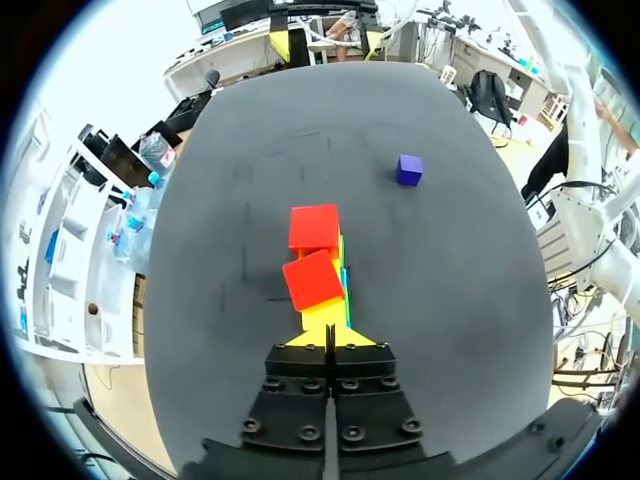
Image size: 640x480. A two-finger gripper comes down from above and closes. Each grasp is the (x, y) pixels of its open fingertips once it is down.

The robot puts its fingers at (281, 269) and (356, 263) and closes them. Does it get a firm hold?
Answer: Yes

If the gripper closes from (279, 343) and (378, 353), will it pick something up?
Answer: No

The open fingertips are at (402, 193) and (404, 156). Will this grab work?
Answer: Yes

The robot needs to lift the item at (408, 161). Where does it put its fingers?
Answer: [[389, 172], [424, 177]]

